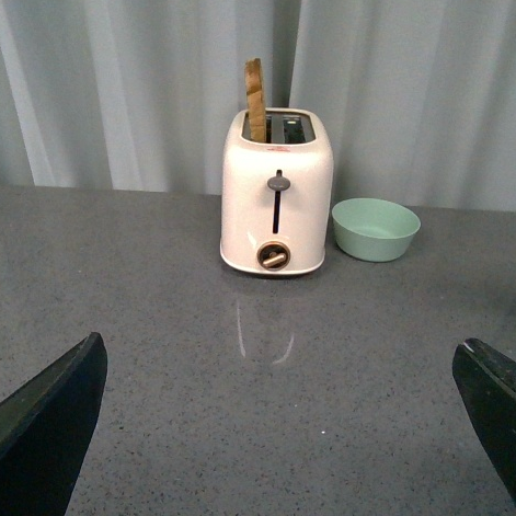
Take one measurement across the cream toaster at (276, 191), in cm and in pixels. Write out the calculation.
True size ≈ 12.3 cm
Edge pixels: (223, 190), (330, 193)
Apparent size = sqrt((330 - 223)^2 + (193 - 190)^2) = 107 px
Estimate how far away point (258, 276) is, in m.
0.564
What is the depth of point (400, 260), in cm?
60.3
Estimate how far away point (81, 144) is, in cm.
77.7
